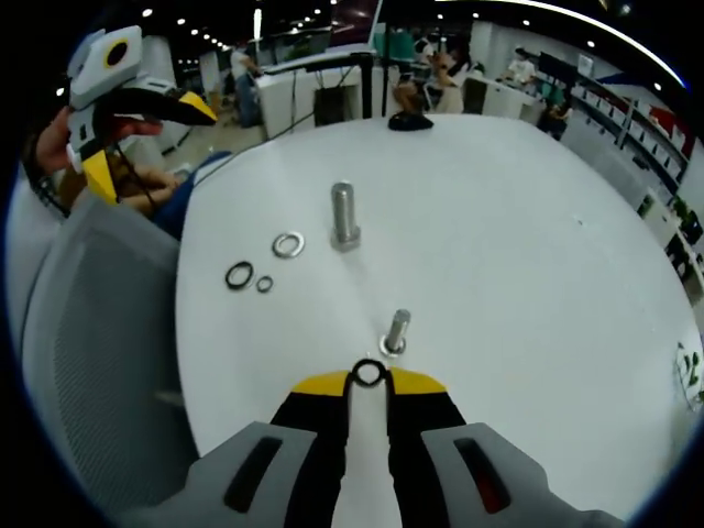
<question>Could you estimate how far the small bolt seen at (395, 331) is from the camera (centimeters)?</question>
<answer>14.0 centimeters</answer>
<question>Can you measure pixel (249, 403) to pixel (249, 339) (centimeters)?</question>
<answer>5.6 centimeters</answer>
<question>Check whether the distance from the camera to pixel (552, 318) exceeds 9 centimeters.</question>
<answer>yes</answer>
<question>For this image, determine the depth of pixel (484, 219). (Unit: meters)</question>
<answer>0.262 meters</answer>
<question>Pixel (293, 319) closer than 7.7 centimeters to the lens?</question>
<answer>no</answer>
